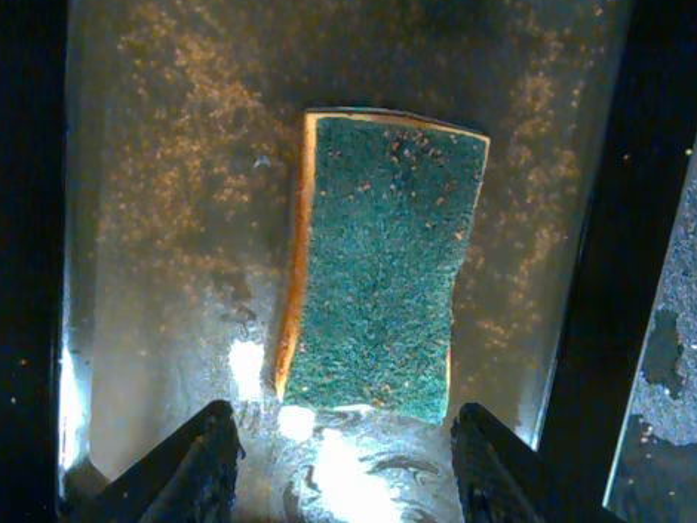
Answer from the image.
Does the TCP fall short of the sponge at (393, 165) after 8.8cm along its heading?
no
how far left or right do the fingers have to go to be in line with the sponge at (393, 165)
Roughly 1.4cm to the right.
